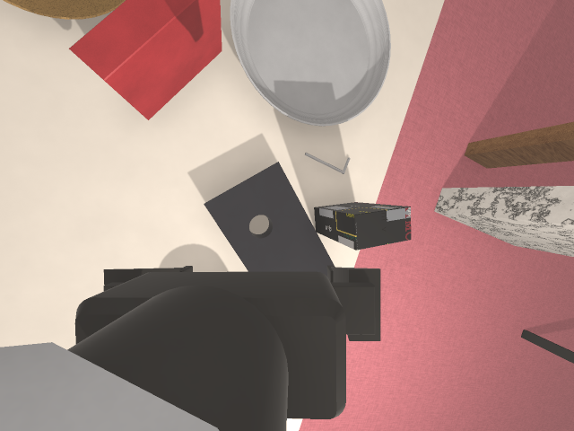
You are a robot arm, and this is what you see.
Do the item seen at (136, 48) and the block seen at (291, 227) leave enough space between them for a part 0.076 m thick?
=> yes
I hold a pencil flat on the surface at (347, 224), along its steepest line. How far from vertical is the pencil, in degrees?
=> roughly 0 deg
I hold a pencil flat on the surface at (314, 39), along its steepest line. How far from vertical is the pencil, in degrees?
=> roughly 90 deg
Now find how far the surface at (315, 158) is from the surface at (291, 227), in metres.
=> roughly 0.119 m
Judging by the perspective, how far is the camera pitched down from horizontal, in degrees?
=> roughly 73 deg
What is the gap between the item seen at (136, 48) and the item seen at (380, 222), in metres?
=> roughly 0.252 m
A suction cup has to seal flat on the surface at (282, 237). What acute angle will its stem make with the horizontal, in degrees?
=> roughly 90 deg
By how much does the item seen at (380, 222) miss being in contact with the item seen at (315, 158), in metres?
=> roughly 0.050 m
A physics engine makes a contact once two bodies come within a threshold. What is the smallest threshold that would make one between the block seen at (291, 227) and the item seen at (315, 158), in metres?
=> roughly 0.051 m
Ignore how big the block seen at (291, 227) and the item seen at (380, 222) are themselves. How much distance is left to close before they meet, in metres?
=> roughly 0.007 m
